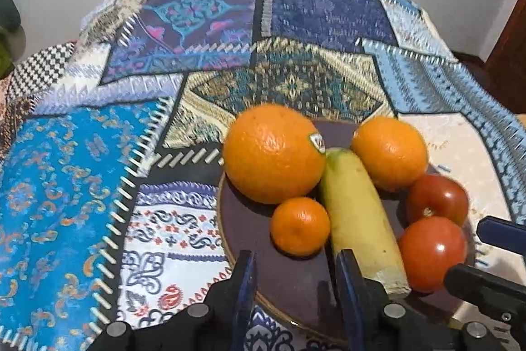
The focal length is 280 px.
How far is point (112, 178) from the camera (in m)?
0.18
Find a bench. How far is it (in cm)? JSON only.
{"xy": [70, 185], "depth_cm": 17.6}
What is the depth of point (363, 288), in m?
0.09
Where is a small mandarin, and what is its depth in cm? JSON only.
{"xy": [300, 227], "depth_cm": 15.4}
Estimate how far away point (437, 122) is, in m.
0.29
